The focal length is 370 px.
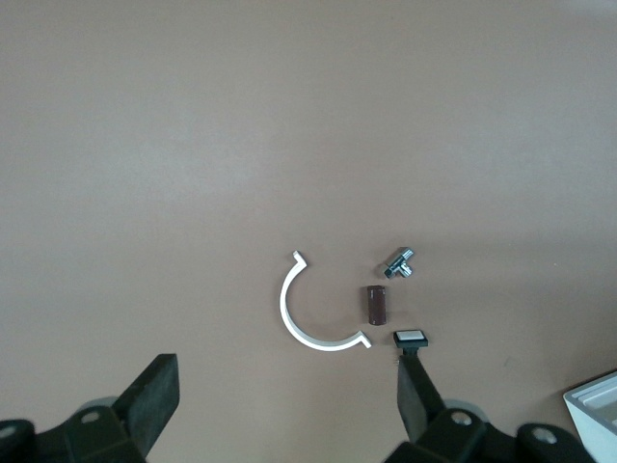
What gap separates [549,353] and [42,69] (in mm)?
969

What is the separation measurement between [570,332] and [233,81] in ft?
2.314

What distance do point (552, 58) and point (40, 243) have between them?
89.7 cm

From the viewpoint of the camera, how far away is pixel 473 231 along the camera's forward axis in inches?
24.40

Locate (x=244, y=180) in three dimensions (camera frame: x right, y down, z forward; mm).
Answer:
(-110, -90, 614)

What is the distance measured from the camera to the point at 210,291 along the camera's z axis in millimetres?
633

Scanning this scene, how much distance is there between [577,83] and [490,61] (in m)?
0.146

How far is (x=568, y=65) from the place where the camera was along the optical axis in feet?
1.944

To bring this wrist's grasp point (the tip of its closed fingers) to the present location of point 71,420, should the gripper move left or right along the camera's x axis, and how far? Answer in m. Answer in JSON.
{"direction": "left", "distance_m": 0.057}

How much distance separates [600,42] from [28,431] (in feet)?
2.649

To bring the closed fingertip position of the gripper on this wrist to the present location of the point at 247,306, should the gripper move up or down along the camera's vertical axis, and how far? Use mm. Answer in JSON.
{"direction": "down", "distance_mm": 58}

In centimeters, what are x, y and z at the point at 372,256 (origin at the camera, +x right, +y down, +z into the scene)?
(10.2, 3.4, 62.5)

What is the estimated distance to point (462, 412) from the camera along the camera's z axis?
109 mm

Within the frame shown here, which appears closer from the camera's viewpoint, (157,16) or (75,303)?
(157,16)

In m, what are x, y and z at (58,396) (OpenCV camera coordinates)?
(-0.447, 0.285, 0.654)

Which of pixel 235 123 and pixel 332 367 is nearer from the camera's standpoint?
pixel 235 123

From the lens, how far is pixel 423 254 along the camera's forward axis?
624 millimetres

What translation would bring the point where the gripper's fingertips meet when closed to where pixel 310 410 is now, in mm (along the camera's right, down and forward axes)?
(9, 244, 489)

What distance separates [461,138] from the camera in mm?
605

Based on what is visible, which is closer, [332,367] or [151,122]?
[151,122]

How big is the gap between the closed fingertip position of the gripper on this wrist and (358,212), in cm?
47.3

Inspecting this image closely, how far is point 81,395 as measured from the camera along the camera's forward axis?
0.653 m

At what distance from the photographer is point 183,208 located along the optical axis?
620mm

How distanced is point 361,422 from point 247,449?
0.208 metres

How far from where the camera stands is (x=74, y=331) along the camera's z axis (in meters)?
0.642
